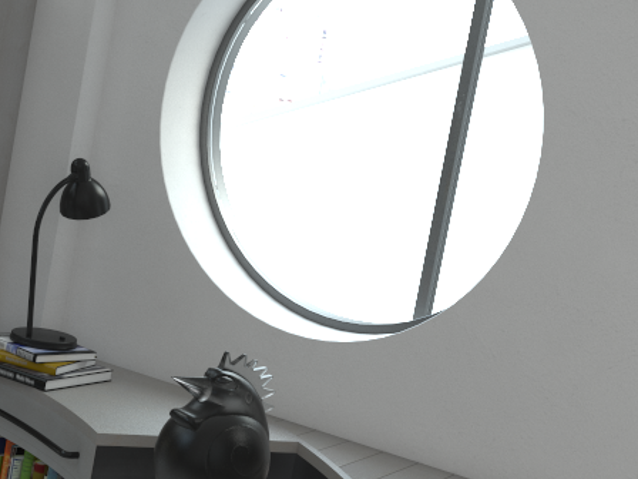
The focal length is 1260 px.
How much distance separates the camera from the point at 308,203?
24.9 m

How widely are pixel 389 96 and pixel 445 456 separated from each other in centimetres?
2083

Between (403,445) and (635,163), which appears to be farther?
(403,445)

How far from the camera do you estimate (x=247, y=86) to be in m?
35.5

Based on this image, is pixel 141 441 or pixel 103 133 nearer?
pixel 141 441

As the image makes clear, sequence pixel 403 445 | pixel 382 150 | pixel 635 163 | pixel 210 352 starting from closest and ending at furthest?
pixel 635 163 → pixel 403 445 → pixel 210 352 → pixel 382 150

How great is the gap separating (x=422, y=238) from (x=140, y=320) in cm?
2000

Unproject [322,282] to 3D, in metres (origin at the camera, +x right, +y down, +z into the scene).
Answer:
(0.07, 0.85, 24.80)

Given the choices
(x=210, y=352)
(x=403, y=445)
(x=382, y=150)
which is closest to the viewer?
(x=403, y=445)

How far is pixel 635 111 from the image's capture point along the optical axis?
384cm

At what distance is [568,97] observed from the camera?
155 inches

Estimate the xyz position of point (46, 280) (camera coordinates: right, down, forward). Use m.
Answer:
(-1.02, 0.15, 4.75)

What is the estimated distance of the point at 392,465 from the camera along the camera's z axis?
13.4 feet

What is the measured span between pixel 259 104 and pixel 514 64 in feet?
32.3

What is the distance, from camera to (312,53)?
35677 mm

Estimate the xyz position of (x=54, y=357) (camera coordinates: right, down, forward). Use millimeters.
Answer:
(-897, 399, 4299)

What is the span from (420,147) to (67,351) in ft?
67.3

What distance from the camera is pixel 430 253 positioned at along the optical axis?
22.0 m

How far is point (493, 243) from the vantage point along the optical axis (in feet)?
135

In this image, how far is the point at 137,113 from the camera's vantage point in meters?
4.72

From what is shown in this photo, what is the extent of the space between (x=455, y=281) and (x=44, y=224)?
121 feet

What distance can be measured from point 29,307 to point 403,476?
1405 mm

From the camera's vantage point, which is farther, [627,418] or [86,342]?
[86,342]
